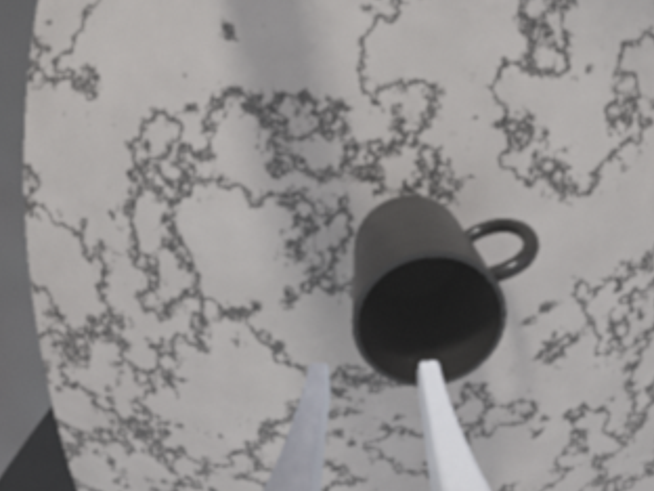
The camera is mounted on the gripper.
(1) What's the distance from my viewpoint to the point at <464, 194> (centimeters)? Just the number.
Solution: 30.8
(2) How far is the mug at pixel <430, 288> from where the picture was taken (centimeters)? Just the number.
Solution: 33.1
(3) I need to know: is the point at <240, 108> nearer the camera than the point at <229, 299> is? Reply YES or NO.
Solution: YES
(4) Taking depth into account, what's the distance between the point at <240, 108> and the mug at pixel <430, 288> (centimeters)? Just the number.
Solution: 18.9
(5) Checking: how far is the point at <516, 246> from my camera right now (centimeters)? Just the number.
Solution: 31.9
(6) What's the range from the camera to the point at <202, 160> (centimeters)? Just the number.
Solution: 31.3
